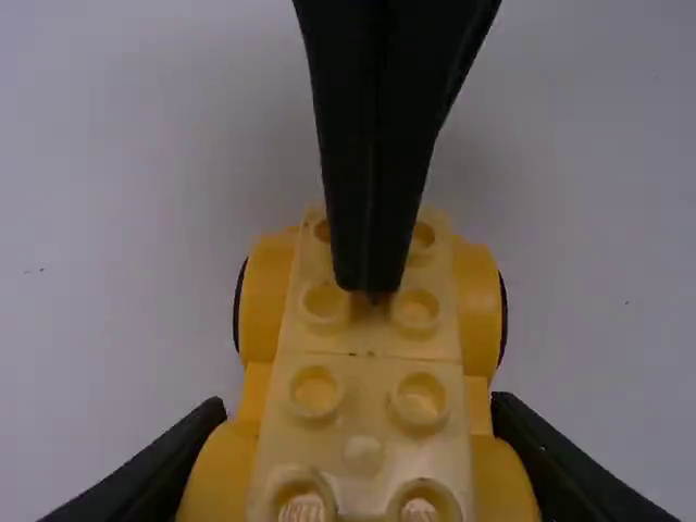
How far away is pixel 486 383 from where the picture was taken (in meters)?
0.086

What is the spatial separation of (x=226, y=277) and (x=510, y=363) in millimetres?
87

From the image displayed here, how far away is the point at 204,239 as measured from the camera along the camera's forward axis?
0.140m

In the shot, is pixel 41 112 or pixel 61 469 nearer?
pixel 61 469

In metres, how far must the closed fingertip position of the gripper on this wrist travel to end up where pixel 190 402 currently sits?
0.045

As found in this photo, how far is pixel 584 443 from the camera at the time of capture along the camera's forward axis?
0.103 metres

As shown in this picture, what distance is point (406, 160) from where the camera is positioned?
61 mm

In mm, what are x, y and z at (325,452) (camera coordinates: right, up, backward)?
(-5, -29, -64)

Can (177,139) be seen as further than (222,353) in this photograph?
Yes

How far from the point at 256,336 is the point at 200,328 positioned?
0.041 meters

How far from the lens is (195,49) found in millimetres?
216

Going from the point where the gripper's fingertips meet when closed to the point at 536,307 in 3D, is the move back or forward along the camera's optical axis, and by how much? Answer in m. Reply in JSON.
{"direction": "forward", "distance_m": 0.032}

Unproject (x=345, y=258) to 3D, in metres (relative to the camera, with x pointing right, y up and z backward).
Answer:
(-0.002, 0.001, -0.069)

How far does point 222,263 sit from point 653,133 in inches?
7.25

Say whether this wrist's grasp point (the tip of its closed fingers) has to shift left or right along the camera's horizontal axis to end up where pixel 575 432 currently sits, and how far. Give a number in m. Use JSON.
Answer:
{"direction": "right", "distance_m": 0.054}

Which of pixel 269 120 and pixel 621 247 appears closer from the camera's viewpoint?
pixel 621 247

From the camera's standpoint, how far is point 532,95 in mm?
196

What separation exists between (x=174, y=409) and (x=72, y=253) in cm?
6.7

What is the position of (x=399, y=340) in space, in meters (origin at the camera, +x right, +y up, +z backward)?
(0.007, -0.013, -0.075)

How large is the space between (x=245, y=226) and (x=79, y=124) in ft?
0.319

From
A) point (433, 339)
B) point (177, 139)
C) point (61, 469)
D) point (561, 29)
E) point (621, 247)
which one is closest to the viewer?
point (433, 339)

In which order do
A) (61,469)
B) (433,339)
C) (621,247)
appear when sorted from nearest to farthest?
1. (433,339)
2. (61,469)
3. (621,247)

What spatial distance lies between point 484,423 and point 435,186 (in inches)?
3.88

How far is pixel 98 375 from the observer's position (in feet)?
0.365

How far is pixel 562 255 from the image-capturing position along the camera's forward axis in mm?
138

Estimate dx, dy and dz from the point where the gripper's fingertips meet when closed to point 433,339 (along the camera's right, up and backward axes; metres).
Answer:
(0.013, 0.021, 0.020)

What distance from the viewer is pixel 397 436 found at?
0.217 feet
